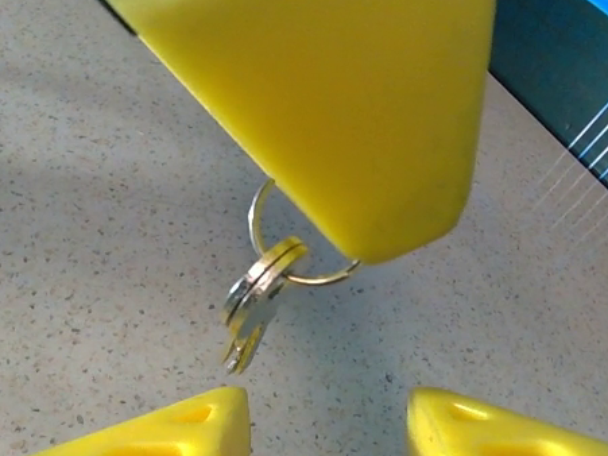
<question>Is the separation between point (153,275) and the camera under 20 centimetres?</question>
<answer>No</answer>
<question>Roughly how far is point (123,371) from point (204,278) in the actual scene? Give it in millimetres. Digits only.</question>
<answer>76</answer>
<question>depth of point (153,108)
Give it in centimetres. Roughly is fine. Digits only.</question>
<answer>42</answer>
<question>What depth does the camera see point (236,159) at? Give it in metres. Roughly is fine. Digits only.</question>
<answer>0.41</answer>
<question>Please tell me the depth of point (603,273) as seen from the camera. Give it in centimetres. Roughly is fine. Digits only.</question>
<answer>48</answer>
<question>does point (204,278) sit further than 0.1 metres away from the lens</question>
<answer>Yes</answer>
